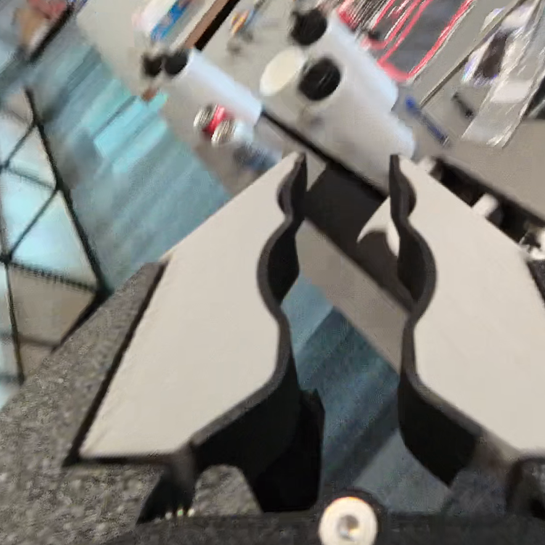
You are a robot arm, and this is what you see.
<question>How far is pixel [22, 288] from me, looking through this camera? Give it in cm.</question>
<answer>339.7 cm</answer>
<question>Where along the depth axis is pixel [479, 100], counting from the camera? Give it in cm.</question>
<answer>64.9 cm</answer>
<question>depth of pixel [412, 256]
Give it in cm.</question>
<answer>10.2 cm</answer>
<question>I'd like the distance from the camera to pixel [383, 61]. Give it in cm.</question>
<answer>80.5 cm</answer>
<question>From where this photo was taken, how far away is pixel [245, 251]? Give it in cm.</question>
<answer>9.8 cm</answer>
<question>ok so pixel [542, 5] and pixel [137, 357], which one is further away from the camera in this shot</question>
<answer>pixel [542, 5]</answer>
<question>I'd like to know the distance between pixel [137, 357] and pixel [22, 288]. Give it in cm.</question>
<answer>362.1 cm</answer>
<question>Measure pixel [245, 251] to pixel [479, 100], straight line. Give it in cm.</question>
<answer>67.7 cm</answer>
